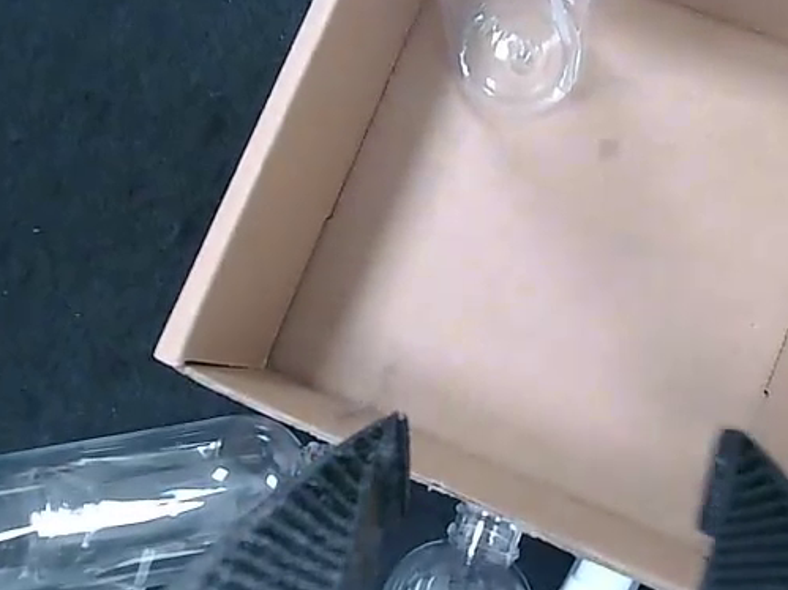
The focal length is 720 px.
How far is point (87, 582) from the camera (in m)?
0.20
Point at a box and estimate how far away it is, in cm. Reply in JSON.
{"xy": [615, 265], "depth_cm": 21.2}
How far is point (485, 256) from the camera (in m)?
0.21
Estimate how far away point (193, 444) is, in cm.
18.9
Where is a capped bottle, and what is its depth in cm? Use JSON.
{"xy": [512, 21], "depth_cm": 21.6}
